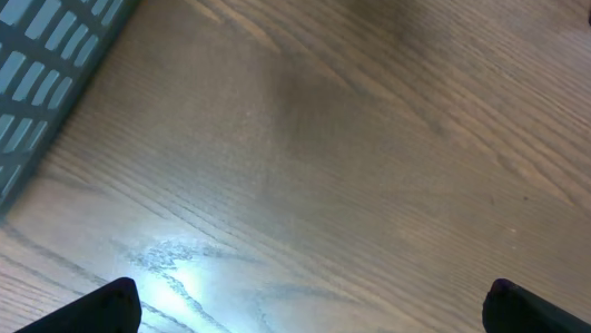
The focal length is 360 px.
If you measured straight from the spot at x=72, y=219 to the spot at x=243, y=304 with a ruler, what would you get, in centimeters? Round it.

About 17 cm.

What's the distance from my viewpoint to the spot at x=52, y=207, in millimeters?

Roughly 316 mm.

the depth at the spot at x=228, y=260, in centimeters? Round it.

About 33 cm from the camera.

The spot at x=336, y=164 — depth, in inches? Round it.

It's about 13 in away.

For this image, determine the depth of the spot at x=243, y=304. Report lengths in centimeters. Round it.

The spot at x=243, y=304 sits about 33 cm away.

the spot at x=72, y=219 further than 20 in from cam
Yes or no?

no

